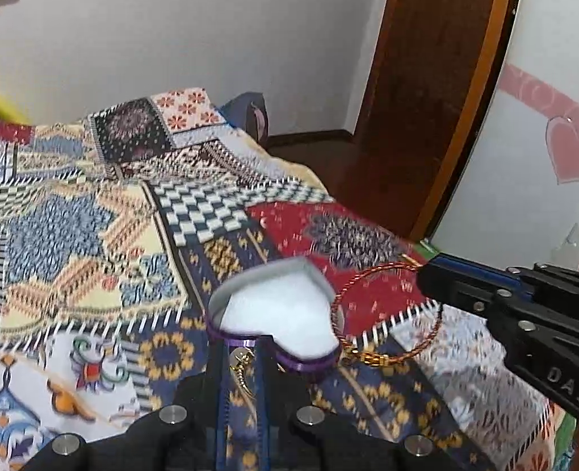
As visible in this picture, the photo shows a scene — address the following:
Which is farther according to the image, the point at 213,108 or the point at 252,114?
the point at 252,114

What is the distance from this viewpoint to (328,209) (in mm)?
424

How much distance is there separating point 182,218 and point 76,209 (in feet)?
0.377

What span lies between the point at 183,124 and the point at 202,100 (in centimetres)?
10.5

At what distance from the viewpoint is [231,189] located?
44.2 cm

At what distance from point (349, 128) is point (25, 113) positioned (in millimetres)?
1906

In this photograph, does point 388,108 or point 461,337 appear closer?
point 461,337

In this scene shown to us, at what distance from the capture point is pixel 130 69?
3.891 feet

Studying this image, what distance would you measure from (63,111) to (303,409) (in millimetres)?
1444

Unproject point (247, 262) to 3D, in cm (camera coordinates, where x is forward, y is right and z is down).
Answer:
(31.5, -3.8, 2.5)

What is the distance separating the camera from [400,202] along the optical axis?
5.982 ft

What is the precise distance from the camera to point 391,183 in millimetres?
1974

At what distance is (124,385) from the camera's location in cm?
20.3

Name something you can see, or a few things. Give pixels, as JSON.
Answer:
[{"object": "earring", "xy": [242, 362]}]

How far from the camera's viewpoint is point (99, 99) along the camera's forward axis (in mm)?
1173

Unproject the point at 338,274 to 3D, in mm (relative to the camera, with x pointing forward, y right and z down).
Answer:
(318, 45, 35)

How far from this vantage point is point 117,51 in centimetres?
110.7

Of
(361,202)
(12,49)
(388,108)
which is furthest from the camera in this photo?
(388,108)
